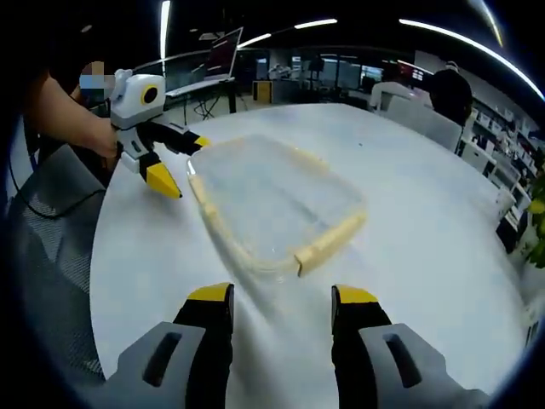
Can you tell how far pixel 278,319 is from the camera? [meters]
around 0.125 meters

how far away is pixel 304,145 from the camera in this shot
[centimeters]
around 37.3 centimeters

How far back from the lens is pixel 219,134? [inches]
around 17.4 inches

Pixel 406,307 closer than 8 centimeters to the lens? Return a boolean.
false

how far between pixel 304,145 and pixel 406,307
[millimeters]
around 348 millimeters

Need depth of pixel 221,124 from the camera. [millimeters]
around 521 millimeters

